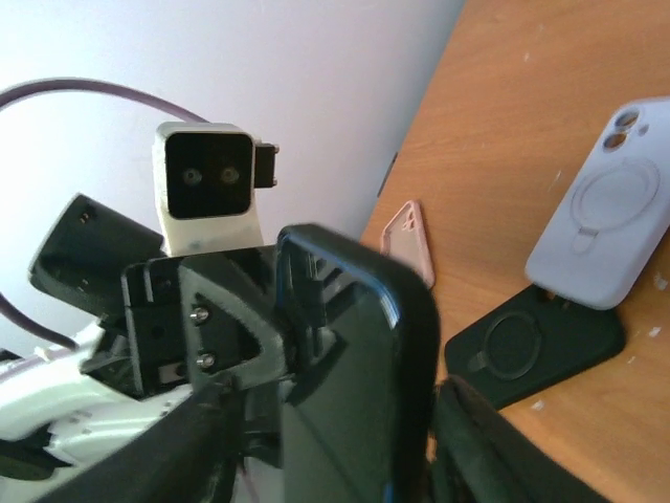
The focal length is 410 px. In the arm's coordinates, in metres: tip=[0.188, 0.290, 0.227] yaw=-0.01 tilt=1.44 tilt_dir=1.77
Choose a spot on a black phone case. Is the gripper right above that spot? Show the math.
Black phone case: at (536, 341)
Going straight down, the gripper lands at: (362, 395)
Error right in the picture: about -0.062 m (as if seen from straight overhead; perspective puts the point's pixel right of the landing spot)
Error up in the picture: about 0.128 m
Picture right, in the arm's axes = (cos(yaw), sin(yaw)) = (cos(-0.01), sin(-0.01)) = (1.000, -0.010)
Picture up, in the arm's axes = (-sin(yaw), cos(yaw)) = (0.010, 1.000)
Move = error right * picture right + error up * picture up = -0.062 * (1.000, -0.010) + 0.128 * (0.010, 1.000) = (-0.061, 0.129) m
Target = tip + move = (0.188, 0.290) + (-0.061, 0.129) = (0.127, 0.419) m
Distance to move = sqrt((-0.061)^2 + 0.129^2) = 0.143 m
Lined up (within 0.02 m)? 0.143 >= 0.02, so no
